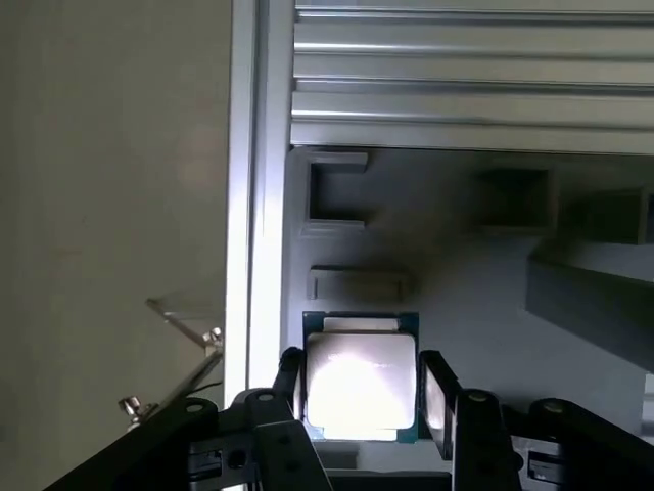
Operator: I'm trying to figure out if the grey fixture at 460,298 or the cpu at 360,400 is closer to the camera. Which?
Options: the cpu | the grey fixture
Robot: the cpu
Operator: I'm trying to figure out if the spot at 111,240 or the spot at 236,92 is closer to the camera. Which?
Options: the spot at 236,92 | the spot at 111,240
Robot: the spot at 236,92
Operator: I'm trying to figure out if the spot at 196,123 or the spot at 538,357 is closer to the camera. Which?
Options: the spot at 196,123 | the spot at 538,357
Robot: the spot at 538,357
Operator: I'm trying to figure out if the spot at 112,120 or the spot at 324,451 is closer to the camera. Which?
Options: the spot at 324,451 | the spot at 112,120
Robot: the spot at 324,451
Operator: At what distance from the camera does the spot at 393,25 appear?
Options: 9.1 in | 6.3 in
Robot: 9.1 in
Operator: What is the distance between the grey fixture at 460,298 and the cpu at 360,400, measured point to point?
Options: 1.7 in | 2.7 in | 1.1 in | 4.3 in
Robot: 4.3 in
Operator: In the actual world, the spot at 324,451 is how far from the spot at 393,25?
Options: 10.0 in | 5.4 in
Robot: 10.0 in
